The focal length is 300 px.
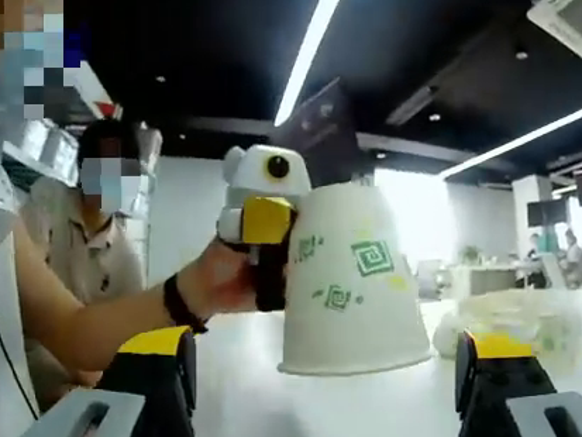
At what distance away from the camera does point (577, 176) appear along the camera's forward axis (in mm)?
1954

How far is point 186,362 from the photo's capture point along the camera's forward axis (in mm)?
94

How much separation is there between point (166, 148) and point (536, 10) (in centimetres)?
540.2

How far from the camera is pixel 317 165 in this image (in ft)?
3.538

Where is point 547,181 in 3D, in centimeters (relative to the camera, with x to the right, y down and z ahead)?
(576.1, -74.4, 487.9)

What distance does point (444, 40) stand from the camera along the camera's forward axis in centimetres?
229.4

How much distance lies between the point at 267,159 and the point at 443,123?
455.4 centimetres

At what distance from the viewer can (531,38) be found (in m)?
1.792

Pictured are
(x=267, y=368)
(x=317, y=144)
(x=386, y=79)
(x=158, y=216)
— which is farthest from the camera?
(x=158, y=216)

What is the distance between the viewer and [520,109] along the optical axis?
120.19 inches

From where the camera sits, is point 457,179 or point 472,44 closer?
point 472,44

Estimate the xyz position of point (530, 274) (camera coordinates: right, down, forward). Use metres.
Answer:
(3.345, 0.873, 3.182)

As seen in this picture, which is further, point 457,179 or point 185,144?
point 457,179

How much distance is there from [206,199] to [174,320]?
474.2 cm

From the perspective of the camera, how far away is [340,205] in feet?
0.458

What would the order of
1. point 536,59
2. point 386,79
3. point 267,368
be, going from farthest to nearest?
point 386,79 → point 536,59 → point 267,368

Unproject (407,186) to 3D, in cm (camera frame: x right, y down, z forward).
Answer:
(227.3, -60.6, 548.8)

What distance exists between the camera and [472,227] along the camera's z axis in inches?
213.08

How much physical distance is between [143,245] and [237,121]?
2.124m

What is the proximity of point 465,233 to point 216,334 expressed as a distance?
6.057m

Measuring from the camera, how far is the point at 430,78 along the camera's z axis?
2.957m

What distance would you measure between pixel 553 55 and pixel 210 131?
15.251 ft

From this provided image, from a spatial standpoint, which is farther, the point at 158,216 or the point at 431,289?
the point at 158,216
